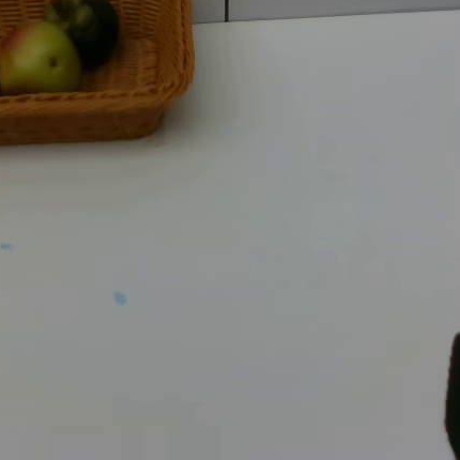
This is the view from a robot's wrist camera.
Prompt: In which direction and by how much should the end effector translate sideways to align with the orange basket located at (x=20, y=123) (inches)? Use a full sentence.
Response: The off-center distance of the orange basket located at (x=20, y=123) from the gripper centerline is 5 inches to the left.

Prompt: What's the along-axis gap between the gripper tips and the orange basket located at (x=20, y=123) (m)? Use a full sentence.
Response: In the gripper's forward direction, the gap from the tips to the orange basket located at (x=20, y=123) measures 0.41 meters.

